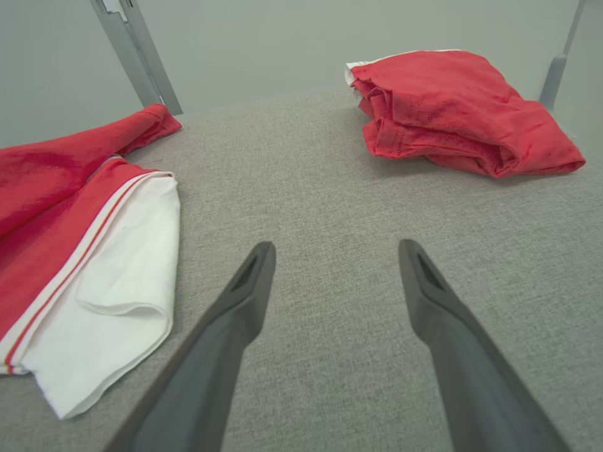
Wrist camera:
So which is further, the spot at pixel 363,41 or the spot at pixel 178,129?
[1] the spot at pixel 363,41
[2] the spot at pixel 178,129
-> [1]
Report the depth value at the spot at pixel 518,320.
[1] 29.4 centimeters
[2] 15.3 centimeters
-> [2]
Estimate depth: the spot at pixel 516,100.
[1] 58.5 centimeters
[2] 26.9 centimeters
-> [2]
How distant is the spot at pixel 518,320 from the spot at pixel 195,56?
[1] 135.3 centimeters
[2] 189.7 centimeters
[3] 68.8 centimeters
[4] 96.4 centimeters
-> [3]
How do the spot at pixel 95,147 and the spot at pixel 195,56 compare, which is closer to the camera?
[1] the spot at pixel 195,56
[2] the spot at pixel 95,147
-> [2]
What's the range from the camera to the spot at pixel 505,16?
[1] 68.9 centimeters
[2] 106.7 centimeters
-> [1]
